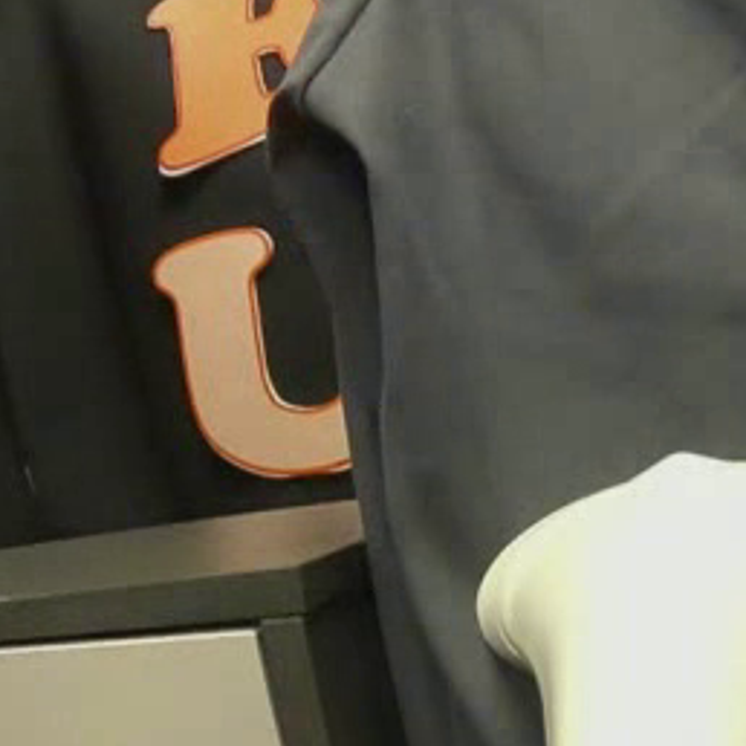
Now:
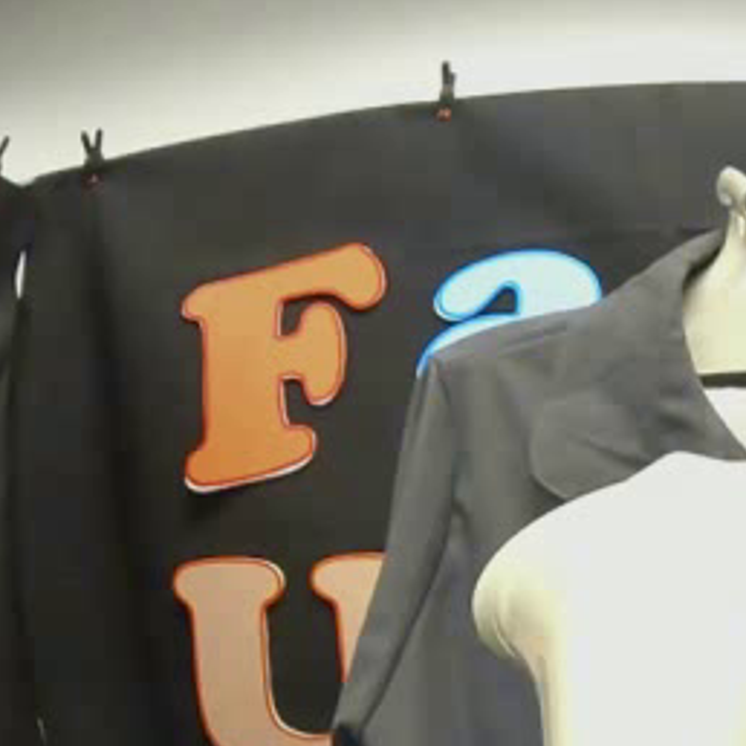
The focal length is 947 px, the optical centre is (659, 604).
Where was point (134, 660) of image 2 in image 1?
[123, 380]
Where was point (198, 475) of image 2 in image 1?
[171, 160]
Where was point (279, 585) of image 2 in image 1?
[266, 250]
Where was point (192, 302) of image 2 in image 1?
[157, 13]
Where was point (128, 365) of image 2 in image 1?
[95, 98]
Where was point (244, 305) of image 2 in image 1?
[213, 2]
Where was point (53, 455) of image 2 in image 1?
[21, 192]
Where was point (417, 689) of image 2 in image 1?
[385, 55]
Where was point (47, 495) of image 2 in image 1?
[17, 233]
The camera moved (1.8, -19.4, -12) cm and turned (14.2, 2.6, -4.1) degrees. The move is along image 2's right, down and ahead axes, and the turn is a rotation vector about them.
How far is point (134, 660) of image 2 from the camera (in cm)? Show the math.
In image 1: (123, 380)
Lens distortion: too large to triangulate
Estimated depth ~ 115.7 cm
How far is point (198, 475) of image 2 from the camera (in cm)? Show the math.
In image 1: (171, 160)
Lens distortion: too large to triangulate
Estimated depth ~ 111.0 cm
